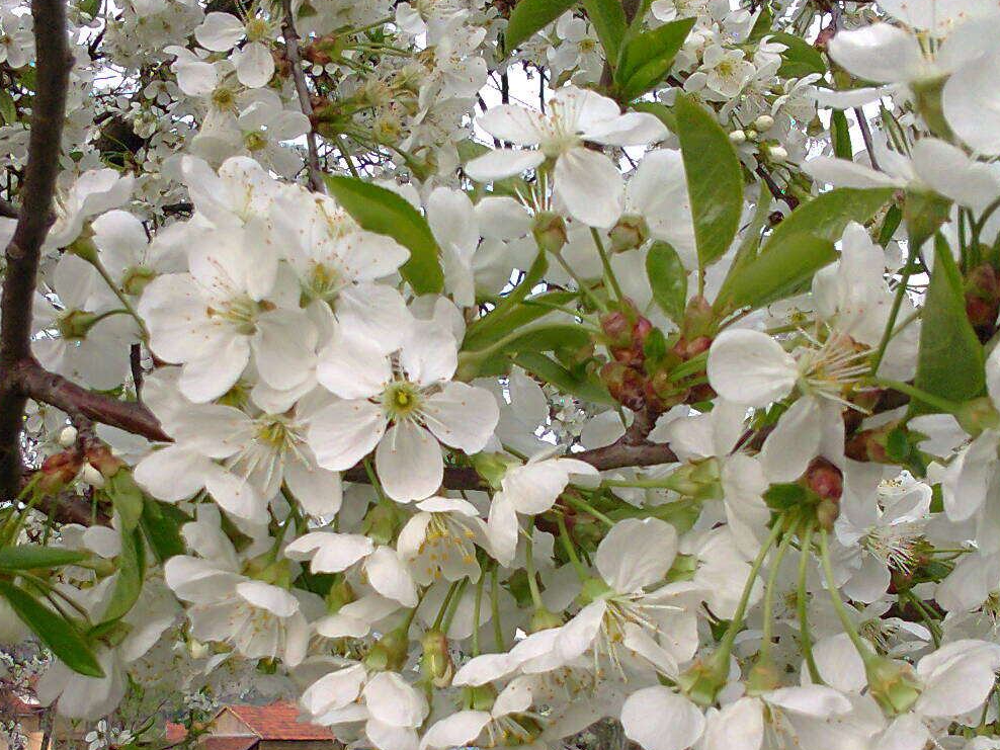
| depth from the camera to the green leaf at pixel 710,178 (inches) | 18 |
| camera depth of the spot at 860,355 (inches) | 17 |
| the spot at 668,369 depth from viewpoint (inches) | 18 |
